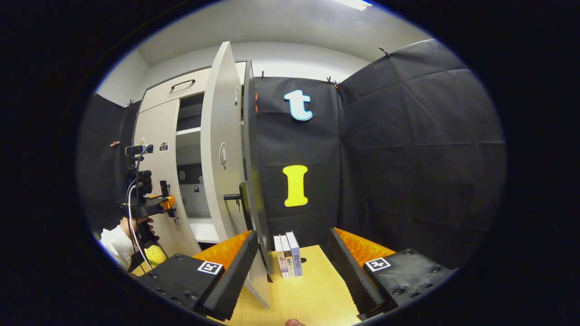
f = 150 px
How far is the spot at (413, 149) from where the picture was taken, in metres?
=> about 0.236 metres
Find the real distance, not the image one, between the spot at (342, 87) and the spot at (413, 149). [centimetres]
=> about 41.2 centimetres
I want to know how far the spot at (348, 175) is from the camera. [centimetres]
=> about 47.5 centimetres
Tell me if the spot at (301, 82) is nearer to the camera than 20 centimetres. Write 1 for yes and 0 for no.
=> 0
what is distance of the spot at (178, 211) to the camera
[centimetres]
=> about 17.7 centimetres
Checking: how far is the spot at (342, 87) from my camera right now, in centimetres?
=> about 48.4 centimetres
